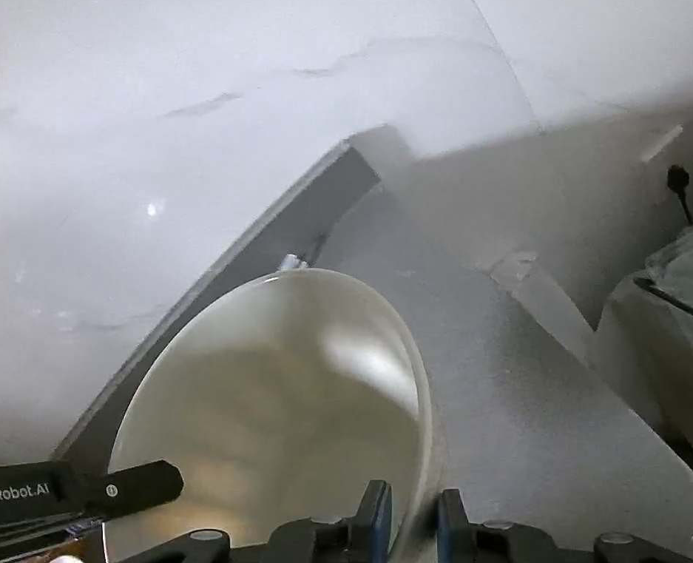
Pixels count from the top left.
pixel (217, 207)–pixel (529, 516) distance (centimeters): 32.8
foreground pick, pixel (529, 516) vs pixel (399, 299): pixel (529, 516)
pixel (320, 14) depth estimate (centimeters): 38.9
